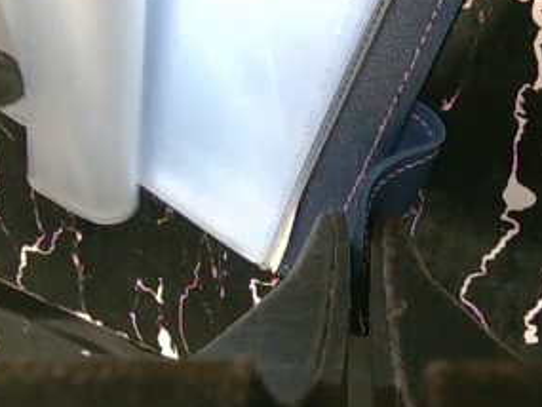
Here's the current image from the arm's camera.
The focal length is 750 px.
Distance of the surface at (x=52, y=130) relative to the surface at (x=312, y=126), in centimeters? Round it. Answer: Approximately 6 centimeters.
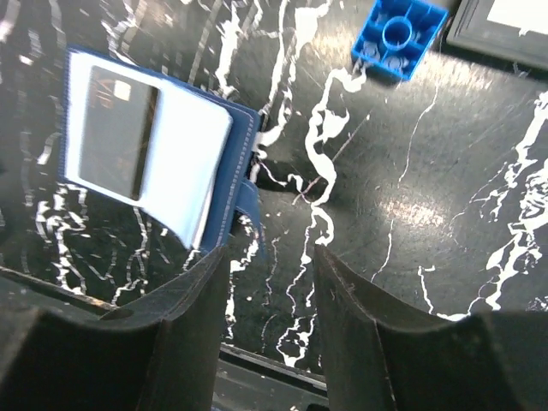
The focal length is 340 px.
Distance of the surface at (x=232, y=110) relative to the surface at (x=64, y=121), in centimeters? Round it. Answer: Approximately 15 centimeters.
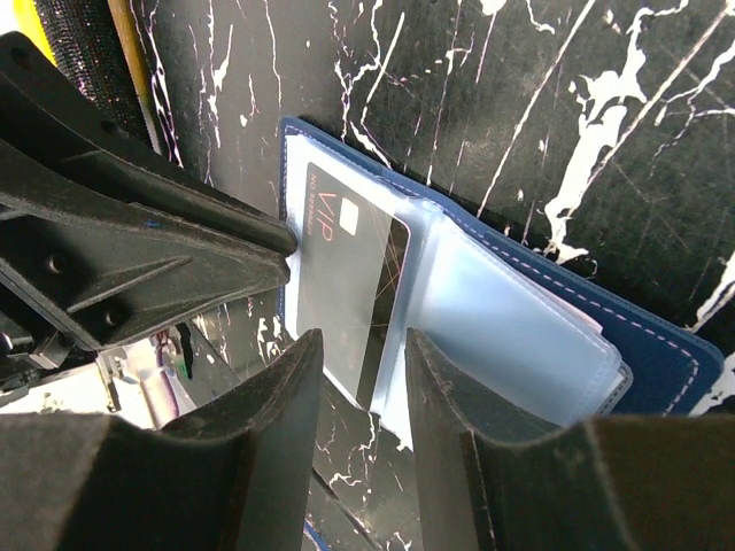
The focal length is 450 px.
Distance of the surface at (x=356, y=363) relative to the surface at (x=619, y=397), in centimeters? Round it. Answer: Approximately 10 centimeters.
